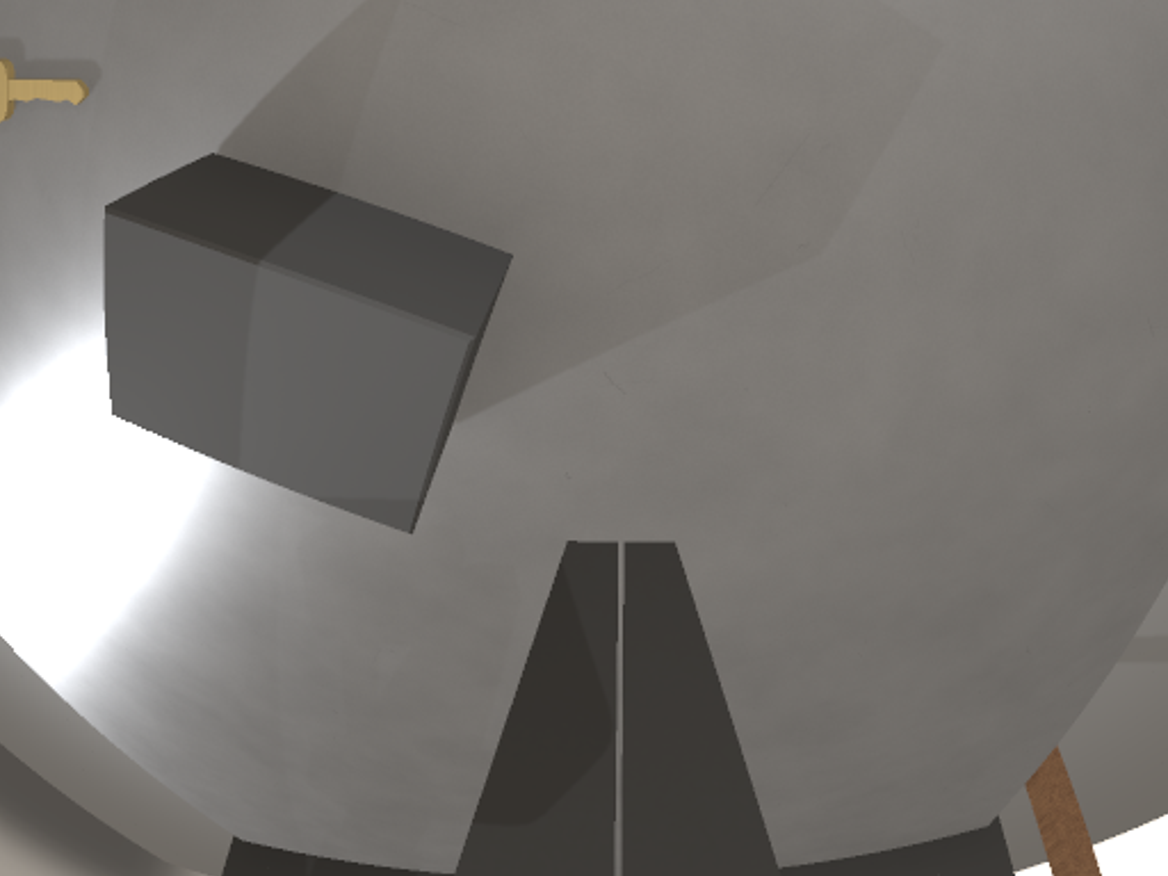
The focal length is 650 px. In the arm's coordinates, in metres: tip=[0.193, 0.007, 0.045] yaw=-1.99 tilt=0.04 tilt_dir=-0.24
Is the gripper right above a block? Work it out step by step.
Block: at (293, 331)
Spot straight below the gripper: (625, 329)
Offset right in the picture ≈ -0.060 m
Offset up in the picture ≈ 0.022 m
Picture right, in the arm's axes = (cos(yaw), sin(yaw)) = (cos(-1.99), sin(-1.99)) = (-0.407, -0.913)
Picture up, in the arm's axes = (-sin(yaw), cos(yaw)) = (0.913, -0.407)
Move = offset right · picture right + offset up · picture up = -0.060 · (-0.407, -0.913) + 0.022 · (0.913, -0.407) = (0.045, 0.046) m
Goal = tip + move = (0.193, 0.007) + (0.045, 0.046) = (0.238, 0.053) m
Length of the move = √(0.045² + 0.046²) = 0.064 m
Lined up (within 0.02 m)? 0.064 ≥ 0.02, so no
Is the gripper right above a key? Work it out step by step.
Key: at (7, 90)
Spot straight below the gripper: (625, 329)
Offset right in the picture ≈ -0.169 m
Offset up in the picture ≈ 0.085 m
Picture right, in the arm's axes = (cos(yaw), sin(yaw)) = (cos(-1.99), sin(-1.99)) = (-0.407, -0.913)
Picture up, in the arm's axes = (-sin(yaw), cos(yaw)) = (0.913, -0.407)
Move = offset right · picture right + offset up · picture up = -0.169 · (-0.407, -0.913) + 0.085 · (0.913, -0.407) = (0.146, 0.120) m
Goal = tip + move = (0.193, 0.007) + (0.146, 0.120) = (0.339, 0.127) m
Length of the move = √(0.146² + 0.120²) = 0.189 m
Lined up (within 0.02 m)? 0.189 ≥ 0.02, so no
